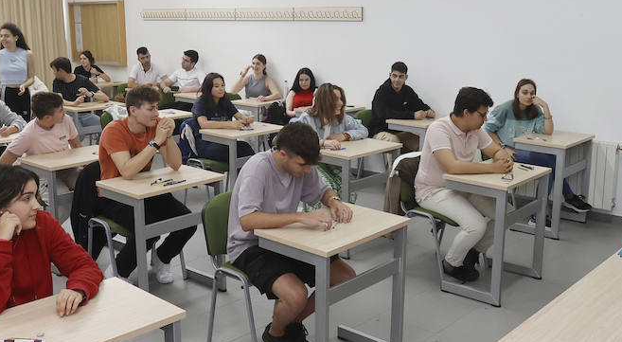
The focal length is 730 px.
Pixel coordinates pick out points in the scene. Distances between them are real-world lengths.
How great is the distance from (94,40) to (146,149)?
7.71 meters

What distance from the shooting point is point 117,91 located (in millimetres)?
10420

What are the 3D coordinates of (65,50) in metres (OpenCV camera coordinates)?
(-3.96, -1.93, 12.10)

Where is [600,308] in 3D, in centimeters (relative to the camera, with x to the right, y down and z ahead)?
(99, 47, 242)

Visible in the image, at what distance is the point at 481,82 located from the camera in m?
6.95

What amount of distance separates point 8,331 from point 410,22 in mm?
5861

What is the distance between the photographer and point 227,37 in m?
9.39

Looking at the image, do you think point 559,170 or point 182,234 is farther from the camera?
point 559,170

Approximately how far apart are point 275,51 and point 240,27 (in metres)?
0.67

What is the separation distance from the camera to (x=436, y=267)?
506cm

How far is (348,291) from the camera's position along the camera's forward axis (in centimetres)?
337

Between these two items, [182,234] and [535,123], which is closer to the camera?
[182,234]

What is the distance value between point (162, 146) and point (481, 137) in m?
2.09

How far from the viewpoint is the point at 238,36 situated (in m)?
9.25

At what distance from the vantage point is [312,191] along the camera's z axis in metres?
3.71

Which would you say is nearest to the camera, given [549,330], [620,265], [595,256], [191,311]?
[549,330]

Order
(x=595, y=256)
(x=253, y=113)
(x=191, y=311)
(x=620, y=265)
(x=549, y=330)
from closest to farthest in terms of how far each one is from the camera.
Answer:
(x=549, y=330), (x=620, y=265), (x=191, y=311), (x=595, y=256), (x=253, y=113)

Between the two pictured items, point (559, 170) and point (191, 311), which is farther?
point (559, 170)

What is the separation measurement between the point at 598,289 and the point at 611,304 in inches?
5.6

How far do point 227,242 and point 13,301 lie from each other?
1267 mm

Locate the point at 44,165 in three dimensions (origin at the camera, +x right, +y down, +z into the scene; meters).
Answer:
(-1.77, -0.03, 4.93)

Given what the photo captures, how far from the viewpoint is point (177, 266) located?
5.14 metres

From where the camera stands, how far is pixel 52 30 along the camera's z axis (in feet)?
38.9
